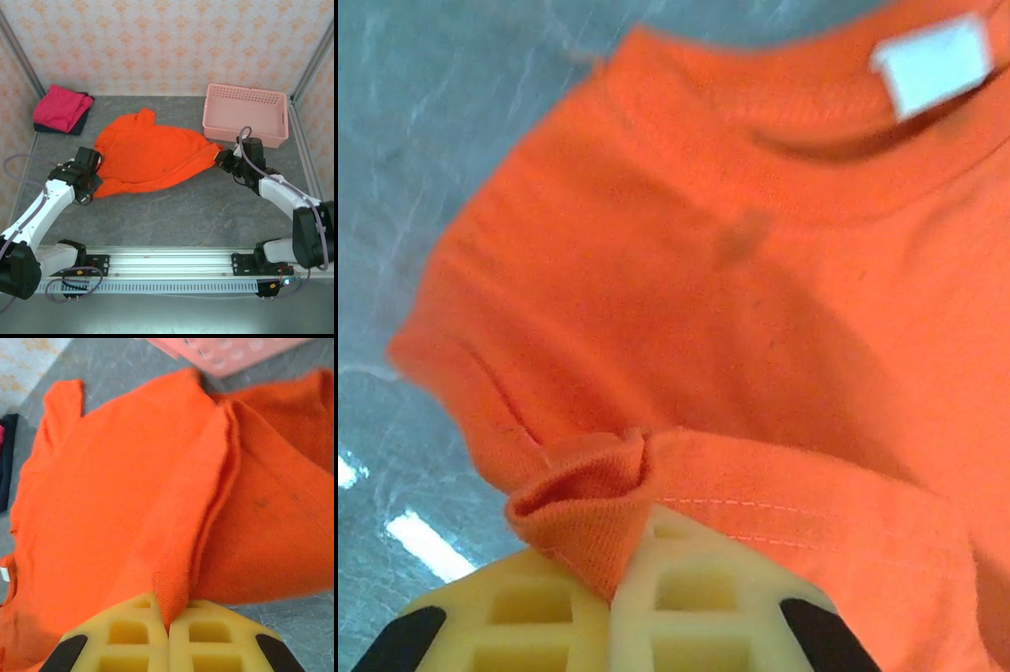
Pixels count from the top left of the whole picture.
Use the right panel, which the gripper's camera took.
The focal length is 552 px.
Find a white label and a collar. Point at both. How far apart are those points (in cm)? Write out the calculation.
White label: pixel (930, 62), depth ≈ 17.2 cm
Collar: pixel (824, 119), depth ≈ 17.2 cm
Offset across the image ≈ 3.9 cm
Depth offset = 17.2 - 17.2 = 0.0 cm
Distance = √(offset across the image² + depth offset²) = √(3.9² + 0.0²) = 3.9 cm
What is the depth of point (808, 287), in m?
0.177
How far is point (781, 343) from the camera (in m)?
0.178
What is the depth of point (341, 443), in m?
0.176
